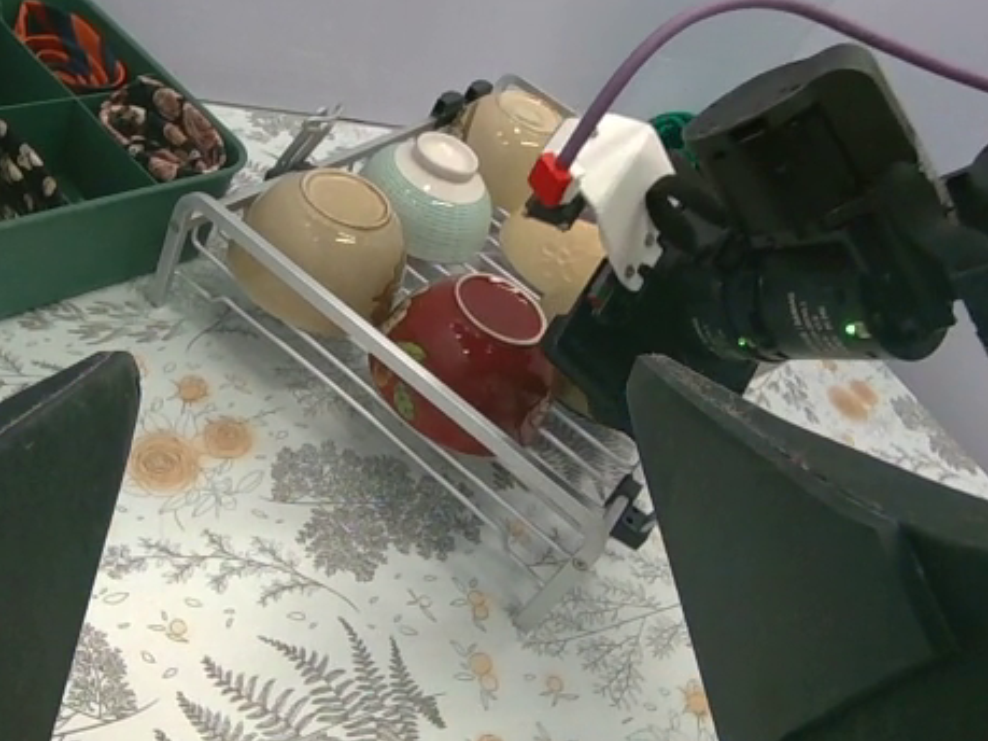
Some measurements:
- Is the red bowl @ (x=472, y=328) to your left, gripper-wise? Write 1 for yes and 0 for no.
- 0
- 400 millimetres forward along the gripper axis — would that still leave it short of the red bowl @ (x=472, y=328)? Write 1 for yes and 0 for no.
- 0
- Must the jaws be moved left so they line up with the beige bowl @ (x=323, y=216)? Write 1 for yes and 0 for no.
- 1
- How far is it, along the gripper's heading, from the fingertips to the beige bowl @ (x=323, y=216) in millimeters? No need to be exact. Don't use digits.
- Two hundred sixty-eight millimetres.
